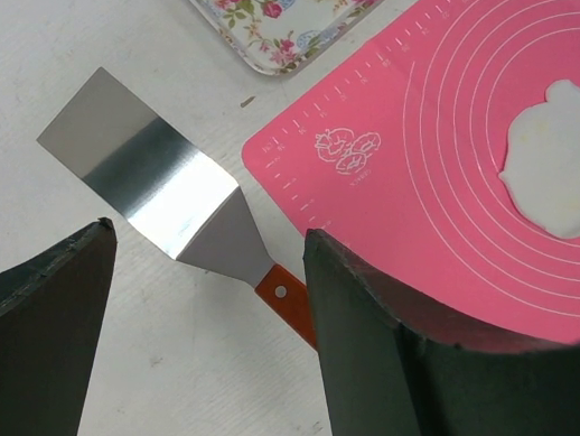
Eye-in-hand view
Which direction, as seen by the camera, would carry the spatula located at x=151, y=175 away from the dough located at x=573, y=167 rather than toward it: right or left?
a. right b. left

b.

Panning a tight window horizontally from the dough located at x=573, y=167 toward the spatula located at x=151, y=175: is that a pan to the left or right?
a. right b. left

b.

